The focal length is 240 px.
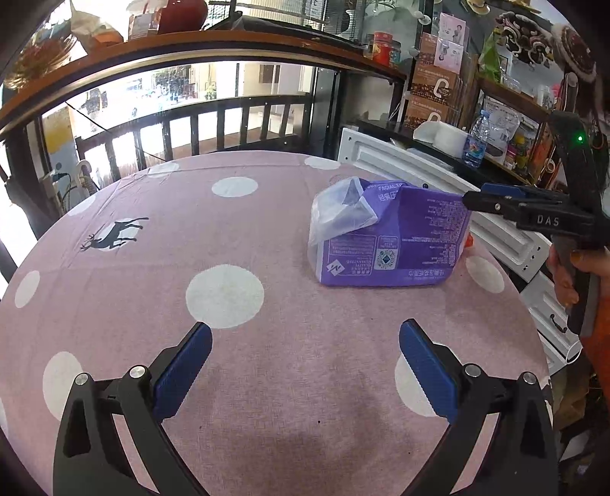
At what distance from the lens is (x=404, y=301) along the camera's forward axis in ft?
0.675

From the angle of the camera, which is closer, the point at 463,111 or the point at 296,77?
the point at 463,111

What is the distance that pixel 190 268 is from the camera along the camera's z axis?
20.9 centimetres

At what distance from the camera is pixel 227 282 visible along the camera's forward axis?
0.666 ft

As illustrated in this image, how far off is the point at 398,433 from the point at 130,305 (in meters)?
0.243

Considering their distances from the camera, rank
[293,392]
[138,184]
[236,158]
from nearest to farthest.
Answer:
[293,392]
[138,184]
[236,158]

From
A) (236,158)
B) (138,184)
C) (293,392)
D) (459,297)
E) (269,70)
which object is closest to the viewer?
(293,392)

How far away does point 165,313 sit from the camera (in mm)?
169

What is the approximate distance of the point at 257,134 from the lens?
1193 millimetres

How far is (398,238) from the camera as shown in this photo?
196mm

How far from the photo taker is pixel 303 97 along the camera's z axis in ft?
3.793

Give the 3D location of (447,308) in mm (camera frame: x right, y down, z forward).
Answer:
(143, 53, 203)

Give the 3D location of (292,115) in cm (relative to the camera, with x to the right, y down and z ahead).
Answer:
(-8.2, -86.2, 124.6)

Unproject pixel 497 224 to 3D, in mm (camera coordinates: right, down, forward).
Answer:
(529, -87, 483)

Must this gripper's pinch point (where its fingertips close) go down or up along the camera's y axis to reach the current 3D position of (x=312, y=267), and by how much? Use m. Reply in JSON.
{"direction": "up", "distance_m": 0.024}

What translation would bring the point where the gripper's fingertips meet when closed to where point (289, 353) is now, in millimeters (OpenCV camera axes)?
(-12, 36, 31)

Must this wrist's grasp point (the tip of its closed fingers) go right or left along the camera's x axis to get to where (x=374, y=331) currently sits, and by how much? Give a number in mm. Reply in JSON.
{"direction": "right", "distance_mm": 57}

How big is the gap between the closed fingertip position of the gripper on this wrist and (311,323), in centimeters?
5.5

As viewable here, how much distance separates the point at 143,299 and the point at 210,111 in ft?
3.471

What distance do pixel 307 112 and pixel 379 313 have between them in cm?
139.4

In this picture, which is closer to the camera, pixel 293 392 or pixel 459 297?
pixel 293 392

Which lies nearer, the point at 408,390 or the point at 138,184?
the point at 408,390

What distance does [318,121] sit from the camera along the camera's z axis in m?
1.234

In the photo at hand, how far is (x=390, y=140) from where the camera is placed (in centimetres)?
69.2

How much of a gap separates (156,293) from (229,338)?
0.286ft

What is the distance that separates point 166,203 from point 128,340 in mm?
212

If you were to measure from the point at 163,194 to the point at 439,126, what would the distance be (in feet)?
2.533
